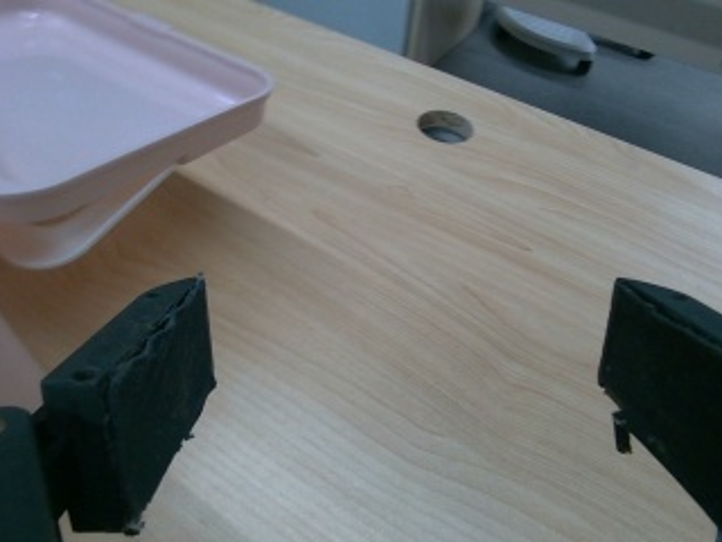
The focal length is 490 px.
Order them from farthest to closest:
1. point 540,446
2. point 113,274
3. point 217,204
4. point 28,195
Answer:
point 217,204 → point 113,274 → point 540,446 → point 28,195

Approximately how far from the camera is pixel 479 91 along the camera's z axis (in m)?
0.474

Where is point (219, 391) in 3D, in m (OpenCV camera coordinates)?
(-0.072, 0.062, 0.252)

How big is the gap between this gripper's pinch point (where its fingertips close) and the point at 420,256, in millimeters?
215

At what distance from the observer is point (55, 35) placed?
31.4cm

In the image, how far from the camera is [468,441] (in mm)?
244

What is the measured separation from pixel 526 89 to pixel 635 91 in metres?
0.383

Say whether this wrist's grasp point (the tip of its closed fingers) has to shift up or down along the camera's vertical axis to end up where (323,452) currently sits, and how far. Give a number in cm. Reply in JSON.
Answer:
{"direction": "down", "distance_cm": 8.1}

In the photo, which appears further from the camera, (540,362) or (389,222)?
(389,222)

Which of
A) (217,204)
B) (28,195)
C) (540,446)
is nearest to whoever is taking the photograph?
(28,195)

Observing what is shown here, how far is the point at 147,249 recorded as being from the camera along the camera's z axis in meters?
0.311

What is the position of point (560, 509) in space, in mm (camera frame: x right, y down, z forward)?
(93, 110, 226)

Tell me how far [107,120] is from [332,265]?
149mm

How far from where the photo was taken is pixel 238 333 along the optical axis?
27.6cm

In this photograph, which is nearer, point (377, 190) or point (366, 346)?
point (366, 346)

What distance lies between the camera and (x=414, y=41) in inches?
60.56

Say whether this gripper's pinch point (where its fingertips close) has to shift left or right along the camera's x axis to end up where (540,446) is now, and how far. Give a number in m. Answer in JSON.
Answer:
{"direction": "right", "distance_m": 0.081}

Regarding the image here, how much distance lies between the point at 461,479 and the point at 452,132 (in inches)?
11.60

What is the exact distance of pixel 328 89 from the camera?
45.5 cm

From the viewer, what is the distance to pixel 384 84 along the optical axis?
1.538 ft

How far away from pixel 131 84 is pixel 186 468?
21.5cm

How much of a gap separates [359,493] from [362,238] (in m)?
0.164

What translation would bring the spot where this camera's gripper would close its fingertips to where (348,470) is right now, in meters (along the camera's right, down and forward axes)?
(-0.015, 0.088, 0.118)

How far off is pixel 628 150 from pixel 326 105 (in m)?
0.268

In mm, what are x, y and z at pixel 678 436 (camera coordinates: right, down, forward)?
(49, 25, 74)

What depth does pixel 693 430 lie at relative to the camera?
0.234ft

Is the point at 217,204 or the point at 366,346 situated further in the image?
the point at 217,204
